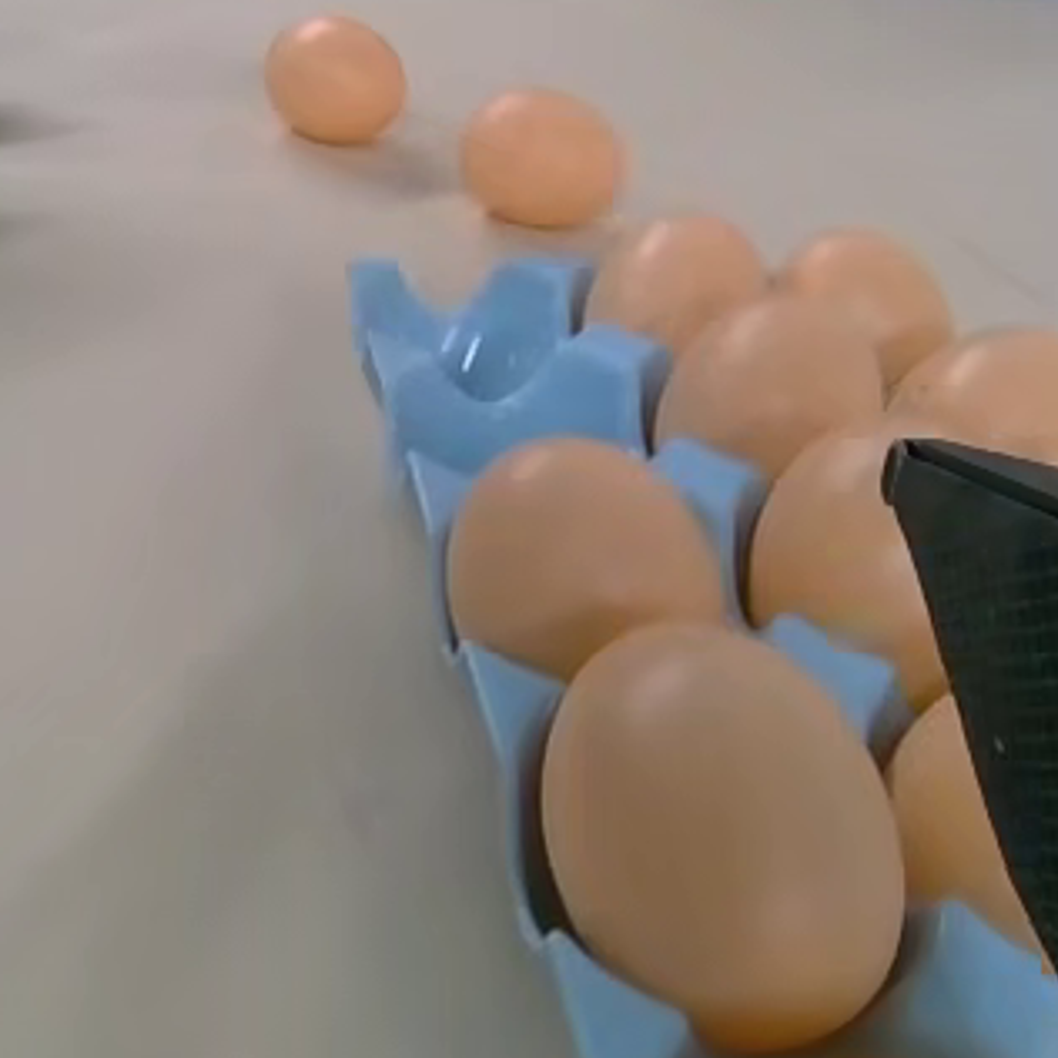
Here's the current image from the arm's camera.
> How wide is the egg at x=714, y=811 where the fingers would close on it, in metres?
0.041 metres
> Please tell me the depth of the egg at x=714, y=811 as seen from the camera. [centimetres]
15.5 centimetres
